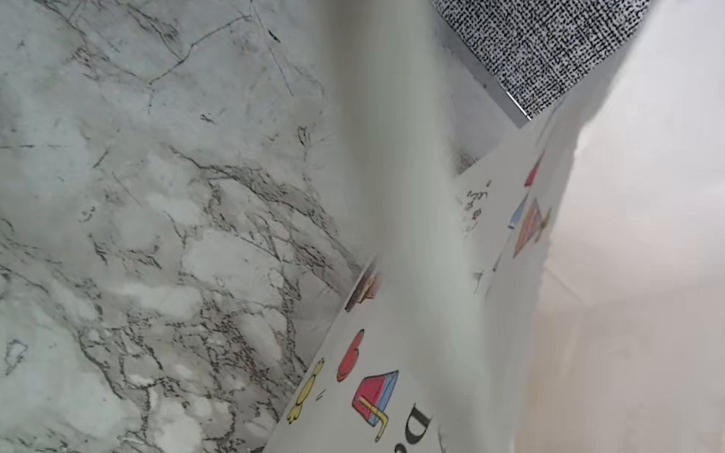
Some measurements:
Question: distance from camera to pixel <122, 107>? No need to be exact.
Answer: 324 millimeters

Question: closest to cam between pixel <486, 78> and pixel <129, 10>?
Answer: Pixel <129, 10>

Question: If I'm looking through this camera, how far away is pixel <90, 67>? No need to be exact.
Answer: 324 millimeters

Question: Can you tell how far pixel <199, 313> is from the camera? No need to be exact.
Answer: 310 millimeters

